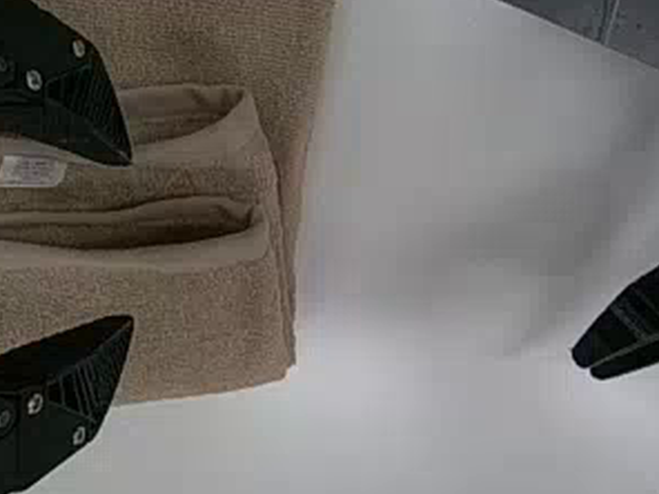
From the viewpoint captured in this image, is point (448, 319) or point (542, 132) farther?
point (448, 319)

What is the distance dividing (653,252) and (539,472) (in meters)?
0.245

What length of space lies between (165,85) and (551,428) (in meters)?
0.449

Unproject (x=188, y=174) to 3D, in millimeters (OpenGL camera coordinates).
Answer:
(-72, 37, -240)

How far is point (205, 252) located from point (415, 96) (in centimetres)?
14.7

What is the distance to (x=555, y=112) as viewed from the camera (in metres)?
0.312

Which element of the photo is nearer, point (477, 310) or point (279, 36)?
point (279, 36)

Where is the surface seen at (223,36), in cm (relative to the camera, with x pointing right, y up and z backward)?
(-5.0, 10.0, -22.5)

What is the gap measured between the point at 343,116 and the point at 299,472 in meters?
0.280

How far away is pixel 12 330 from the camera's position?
10.26 inches

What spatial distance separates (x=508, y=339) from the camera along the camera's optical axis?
1.294ft

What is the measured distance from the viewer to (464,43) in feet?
0.891

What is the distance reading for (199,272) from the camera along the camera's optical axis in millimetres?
255

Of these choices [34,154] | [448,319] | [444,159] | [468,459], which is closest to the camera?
[34,154]

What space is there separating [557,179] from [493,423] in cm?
22.6

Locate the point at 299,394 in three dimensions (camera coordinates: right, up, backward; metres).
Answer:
(-0.022, -0.107, -0.350)

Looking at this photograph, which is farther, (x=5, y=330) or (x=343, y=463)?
(x=343, y=463)

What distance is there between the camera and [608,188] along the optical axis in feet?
1.166

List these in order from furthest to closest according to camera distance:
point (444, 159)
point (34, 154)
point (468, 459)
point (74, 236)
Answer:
point (468, 459)
point (444, 159)
point (74, 236)
point (34, 154)

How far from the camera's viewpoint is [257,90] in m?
0.241

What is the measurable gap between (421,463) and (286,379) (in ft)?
0.569

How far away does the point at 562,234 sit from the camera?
0.361 m

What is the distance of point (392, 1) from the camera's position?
0.818 ft
